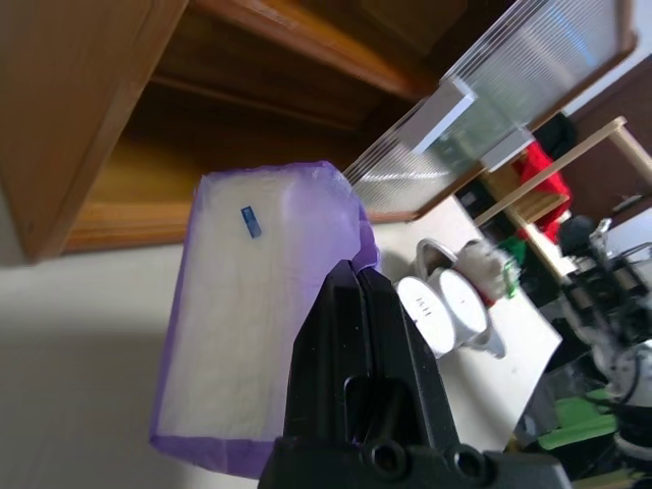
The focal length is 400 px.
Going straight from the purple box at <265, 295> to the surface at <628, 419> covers 44.4 centimeters.
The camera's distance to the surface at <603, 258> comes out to 38.9 centimeters.
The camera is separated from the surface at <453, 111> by 28.7 centimeters.
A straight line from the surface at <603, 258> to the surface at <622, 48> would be 20.5 centimeters long.
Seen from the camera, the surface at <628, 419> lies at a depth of 39.9 centimeters.
